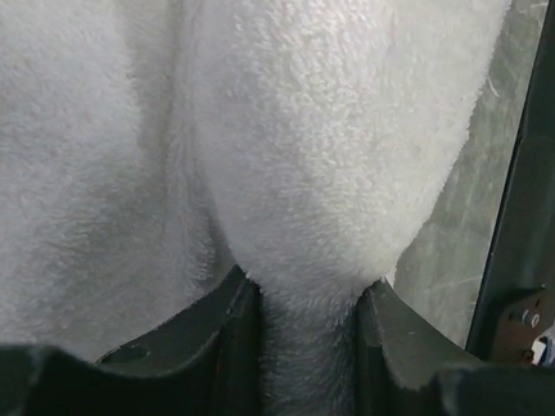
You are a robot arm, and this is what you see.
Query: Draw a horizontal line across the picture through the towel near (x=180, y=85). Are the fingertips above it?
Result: no
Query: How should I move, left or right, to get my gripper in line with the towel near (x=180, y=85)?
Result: left
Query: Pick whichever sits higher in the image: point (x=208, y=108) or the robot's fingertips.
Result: point (x=208, y=108)
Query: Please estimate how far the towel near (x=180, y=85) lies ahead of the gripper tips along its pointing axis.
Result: 0.023 metres
